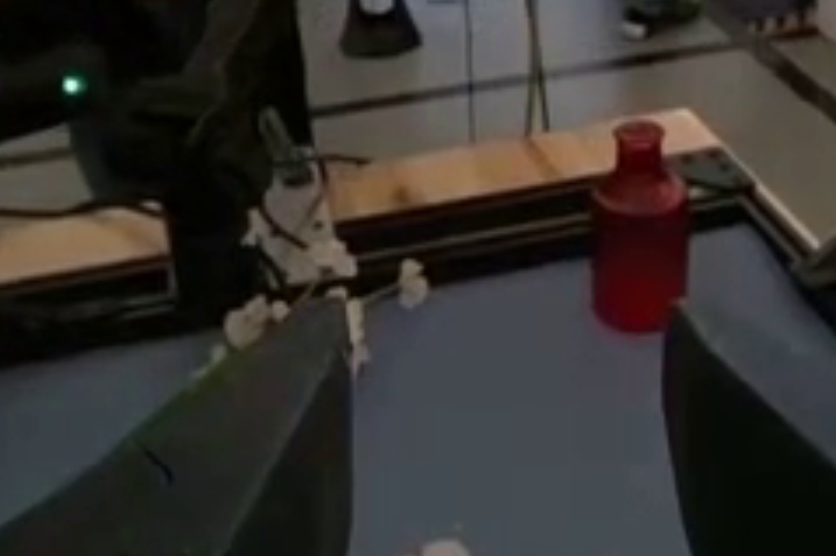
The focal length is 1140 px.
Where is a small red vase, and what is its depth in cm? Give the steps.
Position in the image: (645, 194)
Endpoints: (640, 124), (640, 333)
Size in the image = 333 − 124 = 209 px
True size ≈ 12.9 cm
Distance from the camera = focal length × true size / size in the image = 1140 × 12.9 / 209 = 70.4 cm
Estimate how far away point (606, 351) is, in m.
0.69
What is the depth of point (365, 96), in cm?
295.5
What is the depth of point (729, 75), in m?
2.99
